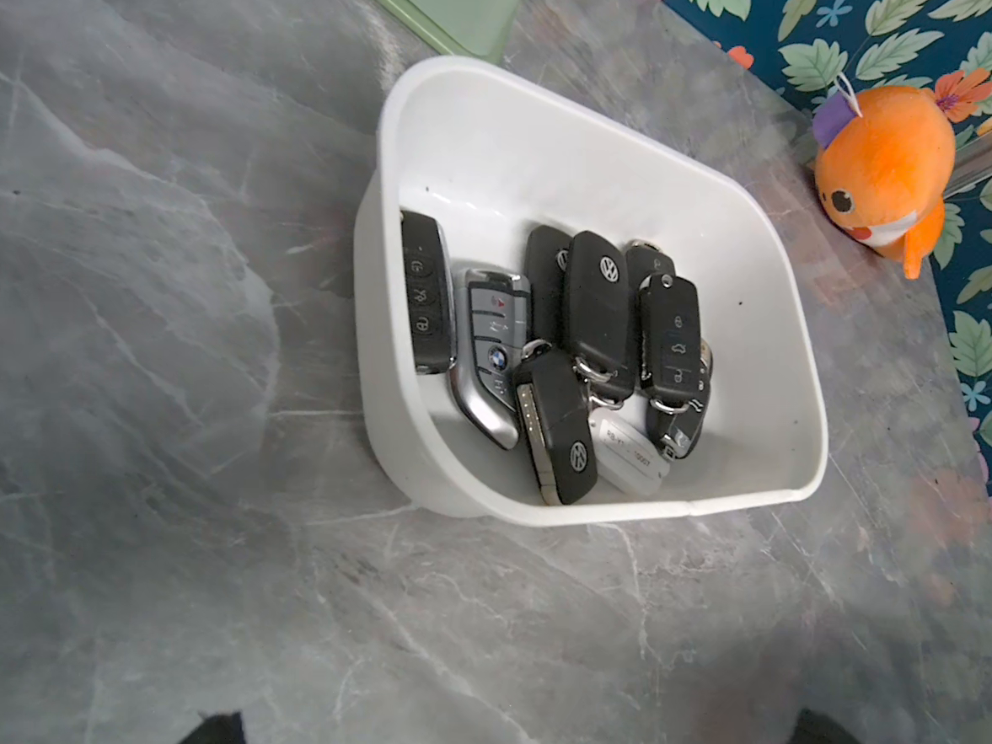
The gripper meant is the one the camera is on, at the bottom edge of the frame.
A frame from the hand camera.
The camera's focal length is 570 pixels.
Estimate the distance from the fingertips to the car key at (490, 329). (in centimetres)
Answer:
18 centimetres
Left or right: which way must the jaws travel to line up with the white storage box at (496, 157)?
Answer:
left
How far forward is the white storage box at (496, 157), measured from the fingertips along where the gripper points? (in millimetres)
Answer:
211 millimetres
